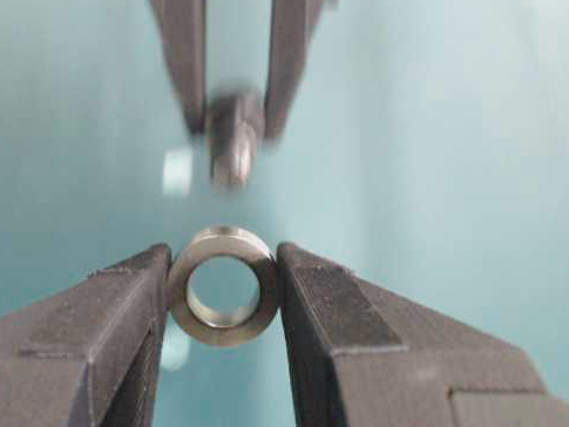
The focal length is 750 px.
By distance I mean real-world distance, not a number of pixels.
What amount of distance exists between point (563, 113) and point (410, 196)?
0.11 metres

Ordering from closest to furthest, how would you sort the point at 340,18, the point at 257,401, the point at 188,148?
1. the point at 257,401
2. the point at 188,148
3. the point at 340,18

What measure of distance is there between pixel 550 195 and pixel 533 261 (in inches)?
1.59

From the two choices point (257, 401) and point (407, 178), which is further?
point (407, 178)

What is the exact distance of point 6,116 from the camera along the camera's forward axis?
330 millimetres

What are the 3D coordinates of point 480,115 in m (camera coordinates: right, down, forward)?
(0.097, -0.049, 0.377)

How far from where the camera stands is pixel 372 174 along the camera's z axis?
1.133 feet

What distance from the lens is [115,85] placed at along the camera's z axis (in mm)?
350

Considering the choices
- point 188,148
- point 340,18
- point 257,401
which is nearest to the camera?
point 257,401

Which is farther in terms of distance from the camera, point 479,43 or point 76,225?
point 479,43

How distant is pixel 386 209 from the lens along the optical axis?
1.101 feet

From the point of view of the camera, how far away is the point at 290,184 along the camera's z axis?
33.4cm

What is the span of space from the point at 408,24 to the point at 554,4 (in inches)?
3.79

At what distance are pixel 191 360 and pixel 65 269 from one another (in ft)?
0.20

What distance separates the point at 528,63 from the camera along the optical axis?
406 mm

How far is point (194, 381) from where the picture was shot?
0.916 ft

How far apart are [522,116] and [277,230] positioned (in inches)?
5.82

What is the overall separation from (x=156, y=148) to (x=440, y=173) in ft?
0.43

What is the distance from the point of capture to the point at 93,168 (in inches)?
12.63

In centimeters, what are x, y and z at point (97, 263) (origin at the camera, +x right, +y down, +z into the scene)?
(-7.5, 2.0, 29.5)

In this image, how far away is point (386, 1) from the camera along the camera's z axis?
0.42 meters

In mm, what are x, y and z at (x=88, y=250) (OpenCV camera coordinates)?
(-79, 15, 298)

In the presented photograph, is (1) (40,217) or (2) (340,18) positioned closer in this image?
(1) (40,217)
